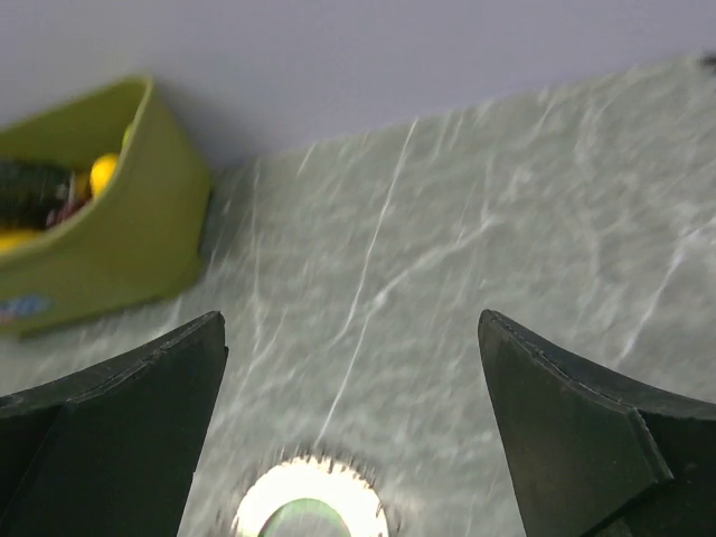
the point at (162, 382) / the point at (368, 501) distance (mm): 297
Euclidean the point at (546, 95)–the point at (652, 274) (mm): 270
more distant of the point at (546, 95) / the green bin at (124, 239): point at (546, 95)
farther object (the point at (549, 406) | the point at (652, 274)): point at (652, 274)
closer to viewer the point at (162, 382) vs the point at (368, 501): point at (162, 382)
the point at (524, 349) observed depth (mm): 107
distance the point at (524, 349) to the green bin at (124, 239) (mm): 456
